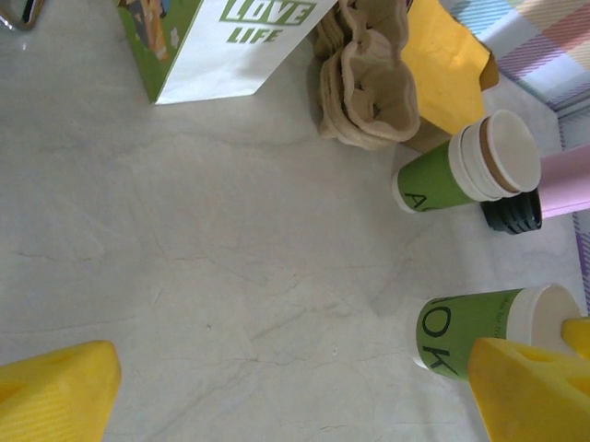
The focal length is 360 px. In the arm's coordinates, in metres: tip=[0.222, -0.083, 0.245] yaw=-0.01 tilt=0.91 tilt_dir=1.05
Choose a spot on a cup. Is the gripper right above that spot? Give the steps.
Cup: pixel (521, 315)
Where the gripper would land: (133, 343)
Error right in the image ≈ 0.215 m
Error up in the image ≈ 0.018 m
Image right, in the arm's axes = (cos(yaw), sin(yaw)) = (cos(-0.01), sin(-0.01)) = (1.000, -0.010)
Image up, in the arm's axes = (-sin(yaw), cos(yaw)) = (0.010, 1.000)
Move = error right · image right + error up · image up = 0.215 · (1.000, -0.010) + 0.018 · (0.010, 1.000) = (0.215, 0.016) m
Goal = tip + move = (0.222, -0.083) + (0.215, 0.016) = (0.437, -0.067) m
Length of the move = √(0.215² + 0.016²) = 0.216 m
Lined up (within 0.02 m)? 0.216 ≥ 0.02, so no
